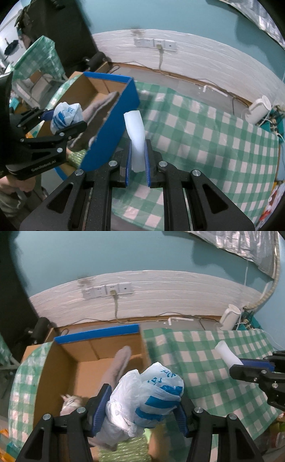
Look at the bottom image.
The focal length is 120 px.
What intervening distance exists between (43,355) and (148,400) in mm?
448

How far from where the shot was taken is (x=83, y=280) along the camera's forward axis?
26.02 inches

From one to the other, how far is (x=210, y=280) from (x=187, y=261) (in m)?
0.237

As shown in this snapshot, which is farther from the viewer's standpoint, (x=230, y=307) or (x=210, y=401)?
(x=230, y=307)

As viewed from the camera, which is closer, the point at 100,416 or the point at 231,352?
the point at 100,416

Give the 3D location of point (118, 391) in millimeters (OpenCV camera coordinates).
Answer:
(-19, 36, 93)

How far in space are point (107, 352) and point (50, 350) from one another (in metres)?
0.155

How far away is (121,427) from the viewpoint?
0.085m

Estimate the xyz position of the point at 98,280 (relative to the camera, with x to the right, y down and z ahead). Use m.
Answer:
(-0.280, -0.437, 0.681)

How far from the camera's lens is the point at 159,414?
3.38 inches

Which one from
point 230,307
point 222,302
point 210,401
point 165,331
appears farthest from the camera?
point 222,302

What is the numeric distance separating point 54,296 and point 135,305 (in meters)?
0.637

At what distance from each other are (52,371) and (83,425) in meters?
0.246

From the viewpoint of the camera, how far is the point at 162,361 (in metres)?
0.327

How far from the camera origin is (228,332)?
0.396m

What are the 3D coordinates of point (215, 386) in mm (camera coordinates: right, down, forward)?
(203, 108, 287)

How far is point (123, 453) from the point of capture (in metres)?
0.177

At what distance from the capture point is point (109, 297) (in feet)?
2.635

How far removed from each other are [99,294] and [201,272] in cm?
72.3

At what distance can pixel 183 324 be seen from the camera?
96.7cm

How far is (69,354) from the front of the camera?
0.311 meters

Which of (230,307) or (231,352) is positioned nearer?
(231,352)

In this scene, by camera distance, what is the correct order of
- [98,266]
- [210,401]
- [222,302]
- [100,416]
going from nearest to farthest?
[100,416] → [210,401] → [98,266] → [222,302]
